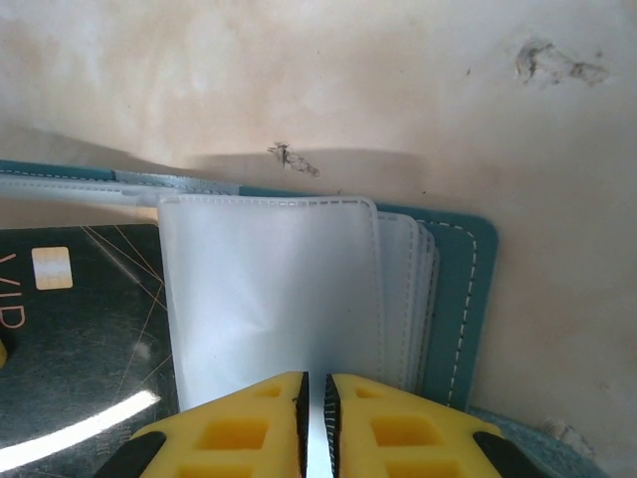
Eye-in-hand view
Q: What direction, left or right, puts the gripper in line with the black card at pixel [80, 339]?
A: Should be left.
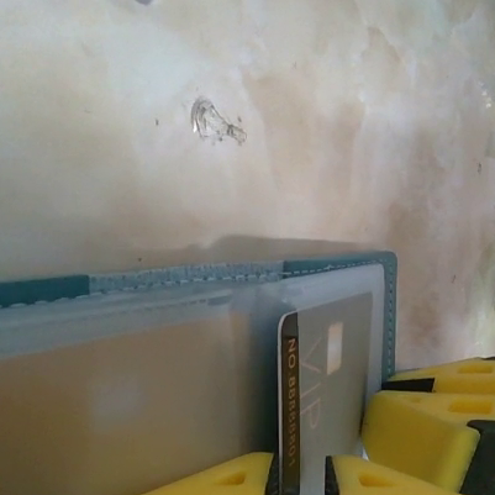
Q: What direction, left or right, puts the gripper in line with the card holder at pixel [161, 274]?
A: Should be left.
